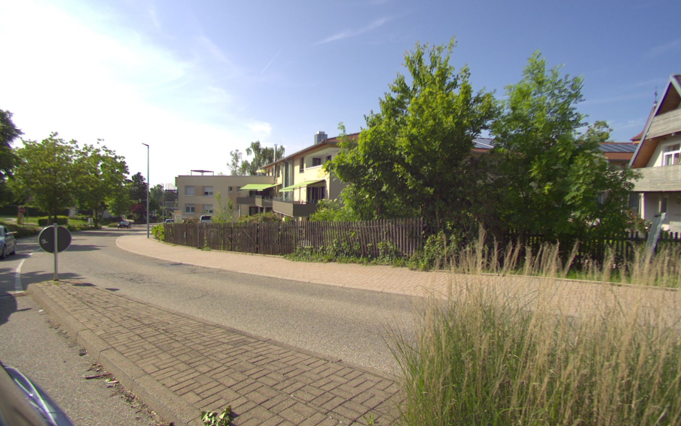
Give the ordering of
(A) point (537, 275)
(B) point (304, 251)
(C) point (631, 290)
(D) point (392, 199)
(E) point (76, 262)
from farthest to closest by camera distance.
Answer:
(E) point (76, 262)
(B) point (304, 251)
(D) point (392, 199)
(A) point (537, 275)
(C) point (631, 290)

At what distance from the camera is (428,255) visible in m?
9.27

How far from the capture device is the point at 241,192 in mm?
59155

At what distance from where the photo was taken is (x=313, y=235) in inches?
477

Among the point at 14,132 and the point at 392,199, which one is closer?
the point at 392,199

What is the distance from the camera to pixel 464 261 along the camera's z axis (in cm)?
913

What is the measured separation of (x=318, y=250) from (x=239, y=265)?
254 centimetres

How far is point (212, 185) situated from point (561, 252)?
5770cm

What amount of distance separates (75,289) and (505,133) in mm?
9668

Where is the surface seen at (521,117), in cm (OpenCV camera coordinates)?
(443, -227, 925)

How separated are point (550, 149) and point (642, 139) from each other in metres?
24.2

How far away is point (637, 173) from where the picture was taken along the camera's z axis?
7833 mm

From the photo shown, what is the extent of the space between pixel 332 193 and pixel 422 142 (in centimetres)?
2290

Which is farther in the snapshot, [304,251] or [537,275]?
[304,251]

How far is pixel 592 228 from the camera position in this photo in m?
9.07

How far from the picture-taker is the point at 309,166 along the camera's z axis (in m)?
39.2

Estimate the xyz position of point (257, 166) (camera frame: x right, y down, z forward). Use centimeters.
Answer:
(-1756, -957, 7893)

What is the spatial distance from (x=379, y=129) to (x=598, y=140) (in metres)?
4.95

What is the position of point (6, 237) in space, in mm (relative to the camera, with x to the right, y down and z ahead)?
(-15256, 1072, 17004)

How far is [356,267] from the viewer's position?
400 inches

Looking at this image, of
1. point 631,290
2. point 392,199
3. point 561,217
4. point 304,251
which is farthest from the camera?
point 304,251

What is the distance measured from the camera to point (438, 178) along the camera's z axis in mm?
8928

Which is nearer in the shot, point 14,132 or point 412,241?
point 412,241
